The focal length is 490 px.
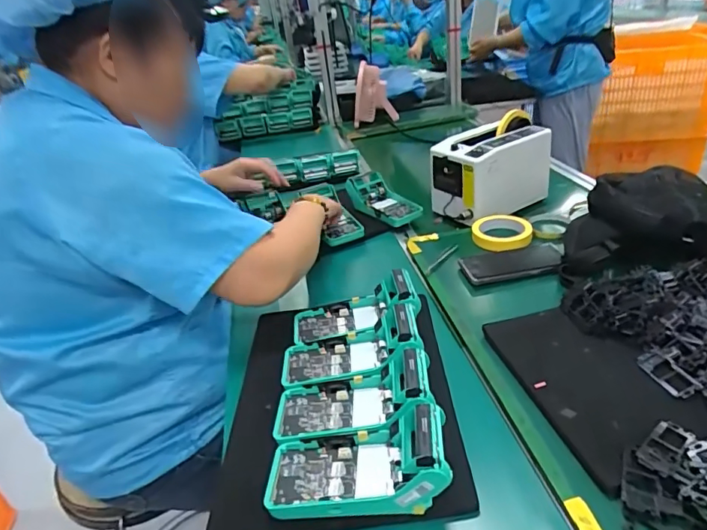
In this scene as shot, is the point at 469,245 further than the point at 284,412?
Yes

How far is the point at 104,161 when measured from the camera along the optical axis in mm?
627

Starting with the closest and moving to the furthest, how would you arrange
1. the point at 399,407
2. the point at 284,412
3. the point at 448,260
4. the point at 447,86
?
1. the point at 399,407
2. the point at 284,412
3. the point at 448,260
4. the point at 447,86

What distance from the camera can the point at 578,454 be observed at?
44.2 cm

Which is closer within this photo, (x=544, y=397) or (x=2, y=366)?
(x=544, y=397)

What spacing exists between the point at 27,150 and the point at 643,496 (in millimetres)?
746

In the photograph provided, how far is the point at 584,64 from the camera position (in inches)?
75.00

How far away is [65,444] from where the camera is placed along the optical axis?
0.72 m

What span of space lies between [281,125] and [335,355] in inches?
49.59

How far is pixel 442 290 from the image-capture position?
0.75m

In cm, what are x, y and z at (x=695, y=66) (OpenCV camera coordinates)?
(161.9, -93.8, 219.2)

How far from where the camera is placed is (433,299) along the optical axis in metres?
0.74

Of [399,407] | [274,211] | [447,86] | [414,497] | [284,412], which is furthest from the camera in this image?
[447,86]

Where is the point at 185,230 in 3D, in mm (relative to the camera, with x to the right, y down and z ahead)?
(-203, -42, 614)

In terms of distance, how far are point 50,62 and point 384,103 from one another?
3.976 ft

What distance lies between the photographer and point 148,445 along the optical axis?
2.454 ft

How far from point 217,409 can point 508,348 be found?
47.3 cm

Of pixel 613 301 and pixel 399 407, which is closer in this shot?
pixel 399 407

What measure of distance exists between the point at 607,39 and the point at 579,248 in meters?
1.71

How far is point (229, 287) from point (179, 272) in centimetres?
6.5

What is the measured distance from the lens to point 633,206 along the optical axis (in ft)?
2.23

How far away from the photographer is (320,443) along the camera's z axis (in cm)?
50.2

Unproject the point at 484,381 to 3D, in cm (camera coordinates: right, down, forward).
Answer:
(15.3, 13.6, 56.0)
